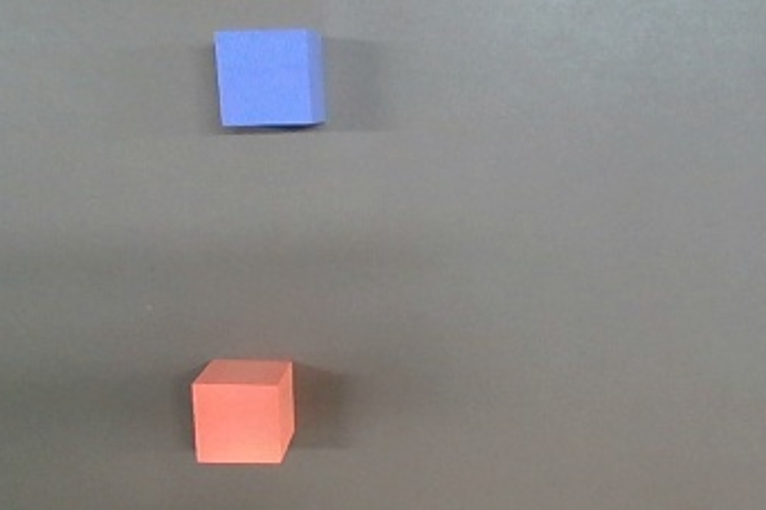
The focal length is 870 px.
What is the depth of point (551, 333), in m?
0.67
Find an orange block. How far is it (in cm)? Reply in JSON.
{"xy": [243, 398], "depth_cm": 62.3}
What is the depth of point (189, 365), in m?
0.67
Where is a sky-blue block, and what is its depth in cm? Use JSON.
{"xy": [268, 70], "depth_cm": 56.2}
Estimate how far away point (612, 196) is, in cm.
63.8
